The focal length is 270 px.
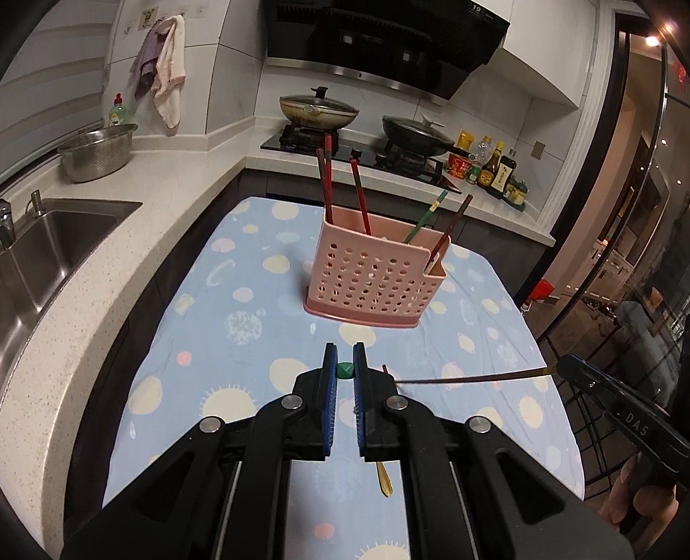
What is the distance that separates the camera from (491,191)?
1141 millimetres

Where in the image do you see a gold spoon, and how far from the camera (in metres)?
[383, 481], 0.222 metres

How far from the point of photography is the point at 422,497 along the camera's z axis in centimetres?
4.0

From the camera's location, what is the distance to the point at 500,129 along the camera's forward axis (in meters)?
1.162

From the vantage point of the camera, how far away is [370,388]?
0.087 meters

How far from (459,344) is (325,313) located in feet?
0.746

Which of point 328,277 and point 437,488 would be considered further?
point 328,277

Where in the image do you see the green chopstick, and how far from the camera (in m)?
(345, 371), 0.121 m

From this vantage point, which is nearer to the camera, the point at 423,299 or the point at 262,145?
the point at 423,299

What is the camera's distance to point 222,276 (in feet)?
1.278

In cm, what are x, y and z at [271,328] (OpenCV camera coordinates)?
(-9.8, 6.5, 34.5)

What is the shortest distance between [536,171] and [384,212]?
3.136 feet

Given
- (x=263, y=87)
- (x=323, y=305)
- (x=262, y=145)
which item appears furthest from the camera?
(x=263, y=87)

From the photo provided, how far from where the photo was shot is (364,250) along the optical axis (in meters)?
0.317

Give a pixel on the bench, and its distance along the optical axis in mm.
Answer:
[240,302], 361 mm

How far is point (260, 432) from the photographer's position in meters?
0.061

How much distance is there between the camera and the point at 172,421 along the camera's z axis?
211 mm

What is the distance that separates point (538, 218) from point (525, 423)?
1.128m

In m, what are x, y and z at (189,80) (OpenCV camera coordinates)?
(-0.464, -0.596, 0.526)

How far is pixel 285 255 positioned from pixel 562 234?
1.264 m
